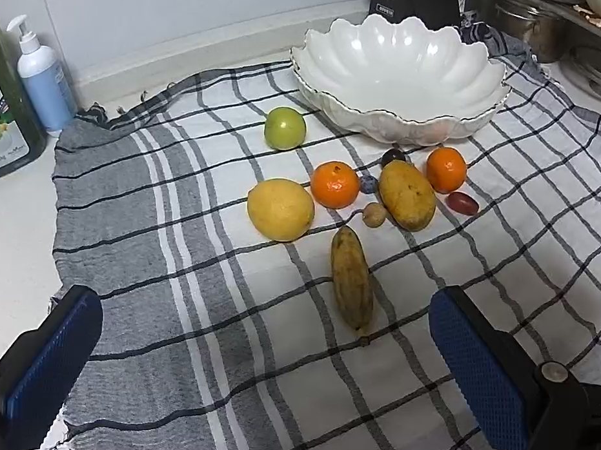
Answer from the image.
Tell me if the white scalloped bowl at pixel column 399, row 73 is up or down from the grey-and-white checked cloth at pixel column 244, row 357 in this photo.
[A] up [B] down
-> A
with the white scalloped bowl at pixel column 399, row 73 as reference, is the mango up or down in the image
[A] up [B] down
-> B
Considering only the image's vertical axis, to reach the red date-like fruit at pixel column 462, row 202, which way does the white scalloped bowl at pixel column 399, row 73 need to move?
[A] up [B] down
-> B
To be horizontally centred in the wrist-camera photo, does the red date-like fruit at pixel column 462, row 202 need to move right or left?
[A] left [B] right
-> A
